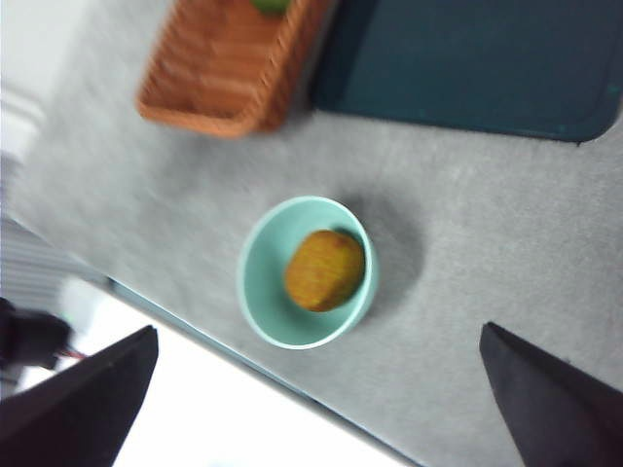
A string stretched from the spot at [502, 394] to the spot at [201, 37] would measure 52 cm.
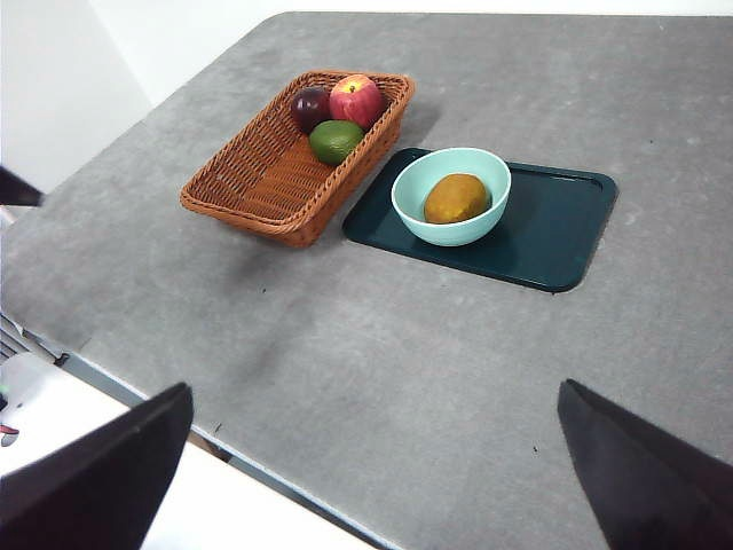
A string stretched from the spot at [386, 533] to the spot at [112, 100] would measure 158 cm.
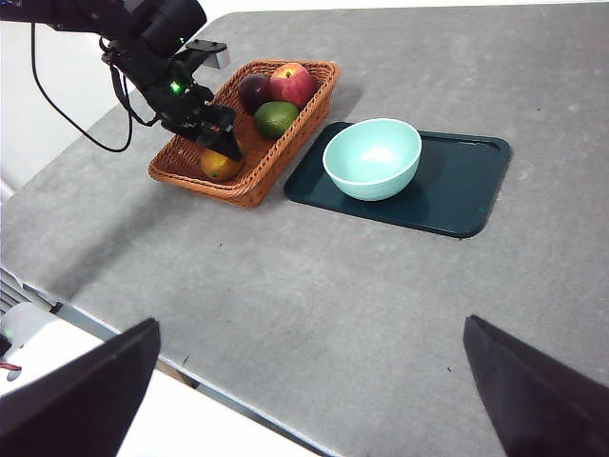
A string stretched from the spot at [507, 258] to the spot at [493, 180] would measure 11 cm.
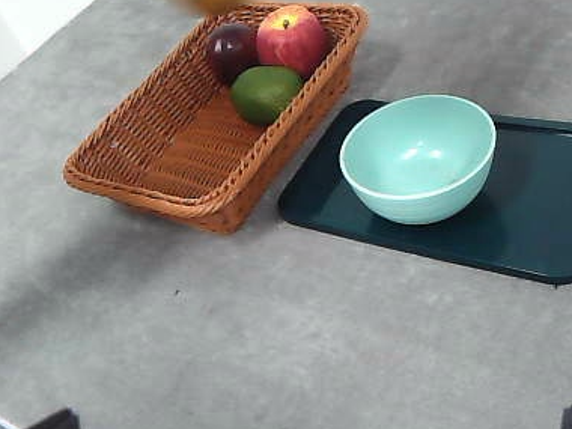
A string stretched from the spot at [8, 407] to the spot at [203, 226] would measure 21 cm.
